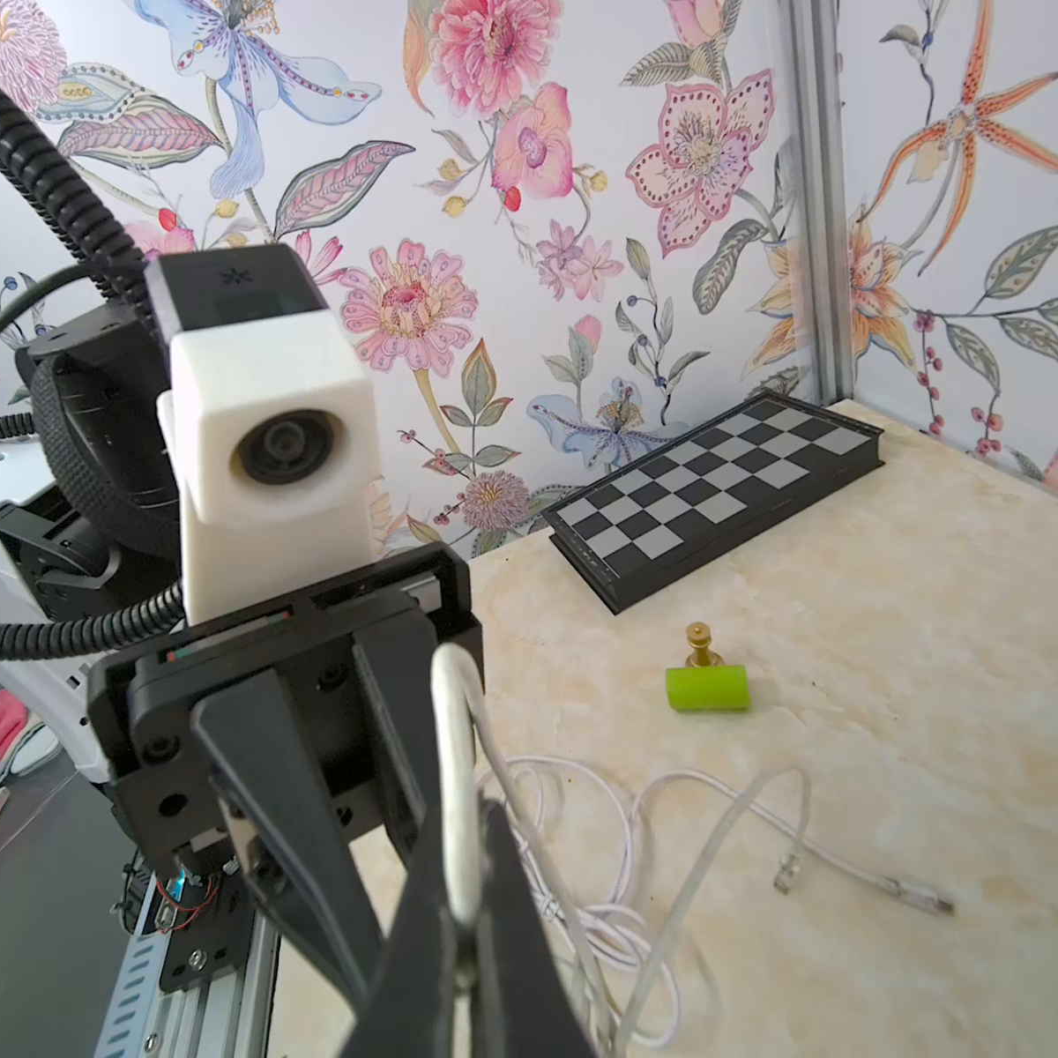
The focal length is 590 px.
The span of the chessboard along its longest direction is 32.3 centimeters.
